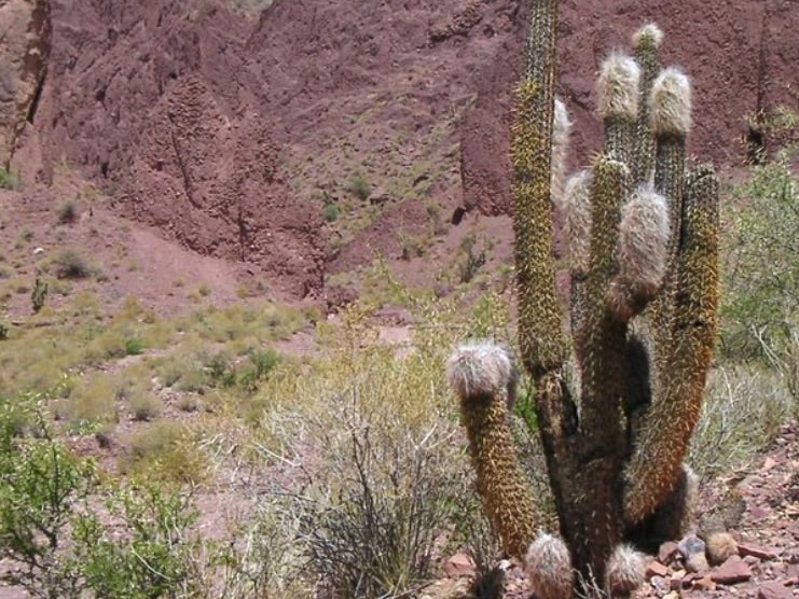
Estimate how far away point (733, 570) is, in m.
6.172
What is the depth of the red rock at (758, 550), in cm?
644.9
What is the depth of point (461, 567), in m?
8.211
